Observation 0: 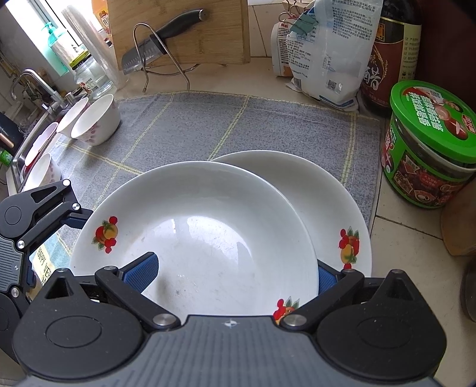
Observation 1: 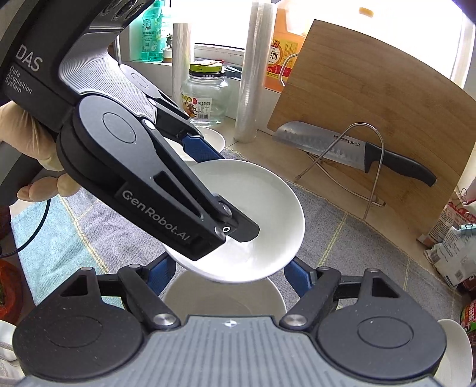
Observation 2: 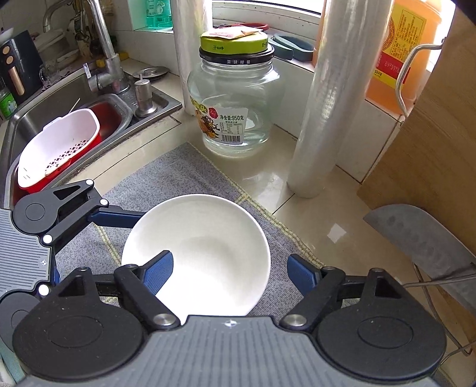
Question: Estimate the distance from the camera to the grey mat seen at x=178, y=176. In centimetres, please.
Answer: approx. 26.5 centimetres

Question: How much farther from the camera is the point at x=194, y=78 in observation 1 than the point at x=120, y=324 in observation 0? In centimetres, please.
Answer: 37.6 centimetres

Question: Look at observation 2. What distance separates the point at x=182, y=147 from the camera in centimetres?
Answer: approx. 29.3 centimetres

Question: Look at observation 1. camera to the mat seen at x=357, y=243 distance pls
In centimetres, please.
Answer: approx. 29.8 centimetres

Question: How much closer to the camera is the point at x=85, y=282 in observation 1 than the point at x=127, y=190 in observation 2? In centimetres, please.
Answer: 18.1 centimetres

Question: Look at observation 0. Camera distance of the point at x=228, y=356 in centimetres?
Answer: approx. 4.2 centimetres

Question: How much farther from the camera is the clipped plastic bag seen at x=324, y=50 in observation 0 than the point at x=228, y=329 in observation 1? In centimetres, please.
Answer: 13.3 centimetres

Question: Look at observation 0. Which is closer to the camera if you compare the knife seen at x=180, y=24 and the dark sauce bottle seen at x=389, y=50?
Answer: the dark sauce bottle

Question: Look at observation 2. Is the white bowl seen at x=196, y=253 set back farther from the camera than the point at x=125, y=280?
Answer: yes

